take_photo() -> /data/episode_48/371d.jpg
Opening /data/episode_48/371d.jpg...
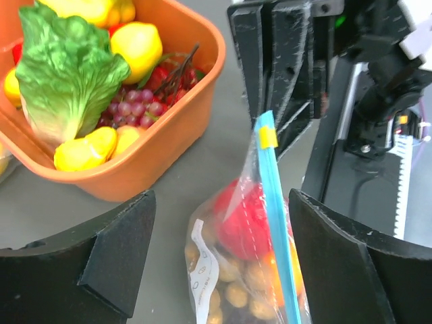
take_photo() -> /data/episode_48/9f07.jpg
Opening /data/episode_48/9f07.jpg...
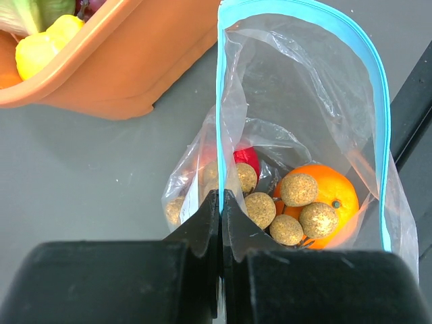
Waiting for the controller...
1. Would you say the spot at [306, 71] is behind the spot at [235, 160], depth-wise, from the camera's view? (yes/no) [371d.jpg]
no
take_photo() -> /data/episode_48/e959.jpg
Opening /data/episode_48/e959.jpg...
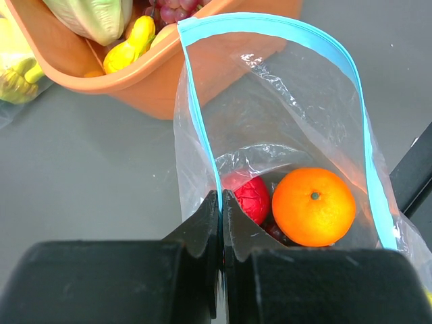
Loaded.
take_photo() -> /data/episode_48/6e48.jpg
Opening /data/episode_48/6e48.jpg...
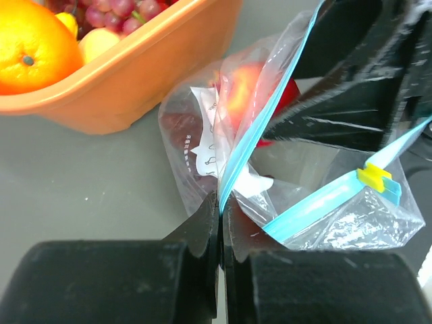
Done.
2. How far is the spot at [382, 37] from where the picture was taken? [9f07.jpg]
It's about 280 millimeters away.
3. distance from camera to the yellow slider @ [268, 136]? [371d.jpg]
I'd estimate 181 millimeters.
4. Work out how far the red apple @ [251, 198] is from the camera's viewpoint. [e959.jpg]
Around 264 millimeters.
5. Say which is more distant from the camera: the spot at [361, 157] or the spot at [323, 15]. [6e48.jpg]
The spot at [361, 157] is more distant.
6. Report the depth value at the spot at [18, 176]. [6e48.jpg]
Close to 306 millimeters.
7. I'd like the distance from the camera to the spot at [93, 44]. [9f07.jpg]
161 millimeters or so.
